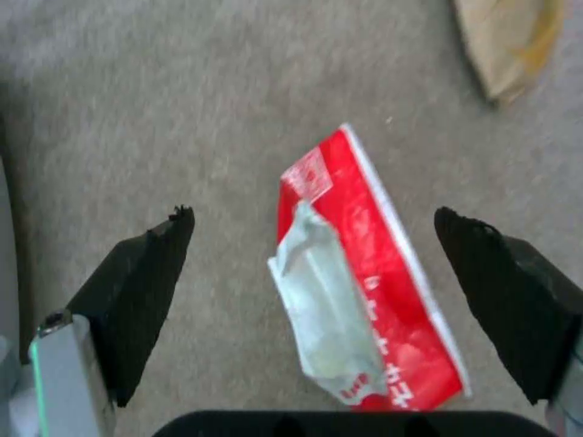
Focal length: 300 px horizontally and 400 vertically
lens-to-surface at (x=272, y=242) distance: 0.23 m.
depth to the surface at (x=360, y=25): 0.25 m.
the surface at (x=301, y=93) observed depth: 0.24 m.
